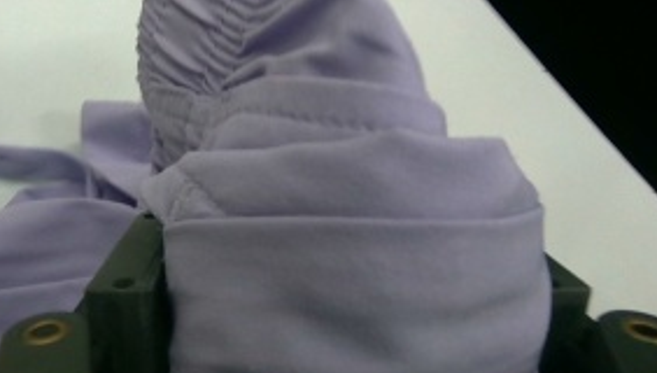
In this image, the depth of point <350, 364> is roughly 6.3 cm.
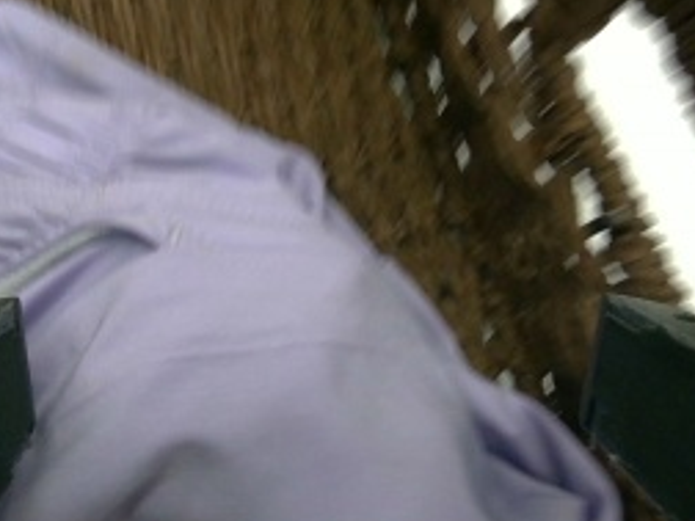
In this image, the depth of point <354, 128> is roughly 19.1 cm.
